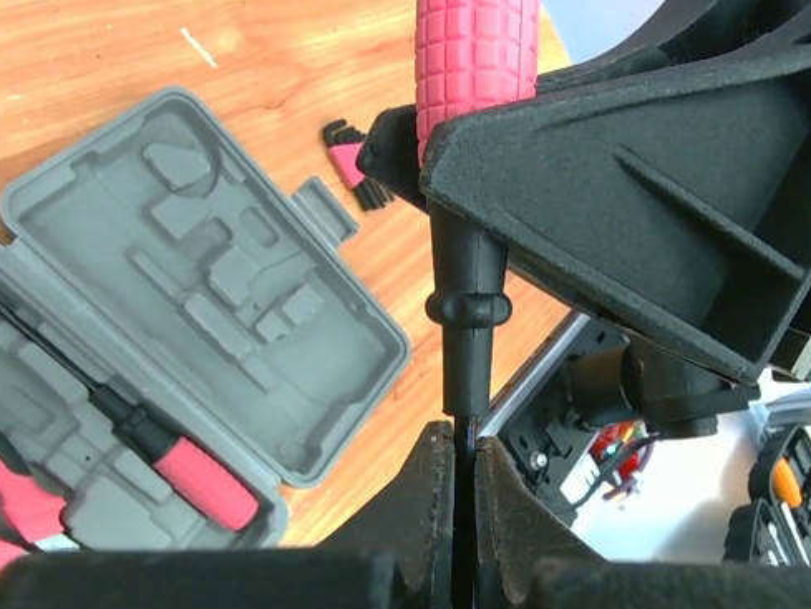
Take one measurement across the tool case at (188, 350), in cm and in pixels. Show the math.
True size ≈ 19.9 cm
Opposite edges: (30, 173), (309, 485)
Size in the image = √((309 − 30)² + (485 − 173)²) = 419 px
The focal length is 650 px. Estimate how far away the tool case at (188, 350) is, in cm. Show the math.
Distance = focal length × true size / size in the image = 650 × 19.9 / 419 = 30.9 cm
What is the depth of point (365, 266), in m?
0.433
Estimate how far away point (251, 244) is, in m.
0.368
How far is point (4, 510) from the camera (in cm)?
26.0
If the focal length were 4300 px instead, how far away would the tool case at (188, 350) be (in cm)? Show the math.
Distance = focal length × true size / size in the image = 4300 × 19.9 / 419 = 204.2 cm
